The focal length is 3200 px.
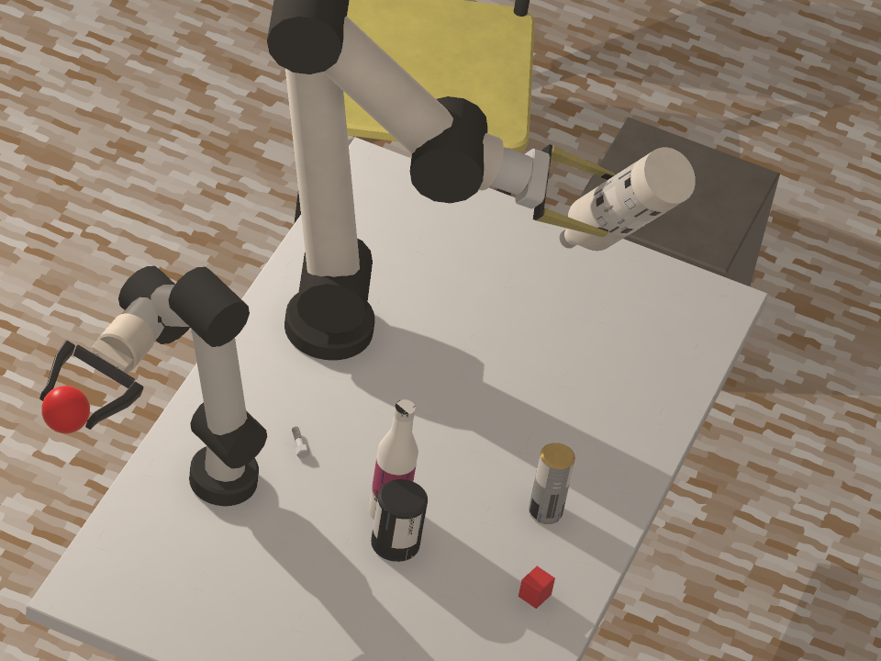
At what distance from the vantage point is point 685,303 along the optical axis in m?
5.251

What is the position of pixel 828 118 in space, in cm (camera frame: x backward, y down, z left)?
(-694.4, -45.9, -84.1)

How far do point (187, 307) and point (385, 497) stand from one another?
452mm

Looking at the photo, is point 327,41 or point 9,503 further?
point 9,503

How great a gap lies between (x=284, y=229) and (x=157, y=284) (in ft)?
6.203

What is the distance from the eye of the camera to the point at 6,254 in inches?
250.05

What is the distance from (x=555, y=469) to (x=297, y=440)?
415mm

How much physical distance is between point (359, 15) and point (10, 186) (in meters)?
0.810

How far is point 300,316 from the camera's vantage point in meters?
5.010

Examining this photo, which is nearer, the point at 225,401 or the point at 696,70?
the point at 225,401

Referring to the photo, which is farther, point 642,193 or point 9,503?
point 9,503

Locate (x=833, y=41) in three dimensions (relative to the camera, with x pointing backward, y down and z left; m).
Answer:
(-7.132, -0.643, -0.876)

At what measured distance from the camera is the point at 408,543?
475.9 cm

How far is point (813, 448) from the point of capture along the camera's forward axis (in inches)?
245.89

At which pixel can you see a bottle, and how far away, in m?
[395, 452], 4.729 m

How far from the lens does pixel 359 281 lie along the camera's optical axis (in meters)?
4.989

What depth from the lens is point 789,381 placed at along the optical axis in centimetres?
636.7

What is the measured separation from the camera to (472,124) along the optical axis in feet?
15.580
